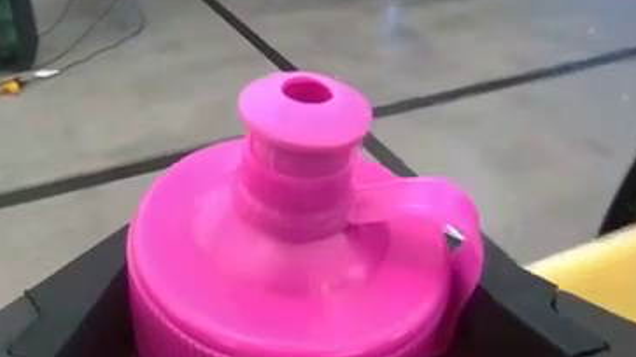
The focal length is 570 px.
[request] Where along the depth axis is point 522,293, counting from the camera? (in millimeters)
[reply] 80 mm or so.
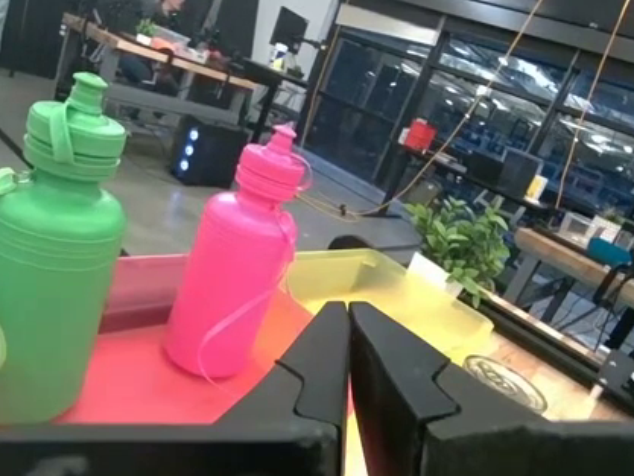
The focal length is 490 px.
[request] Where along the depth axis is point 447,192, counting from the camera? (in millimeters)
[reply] 4705 mm or so.
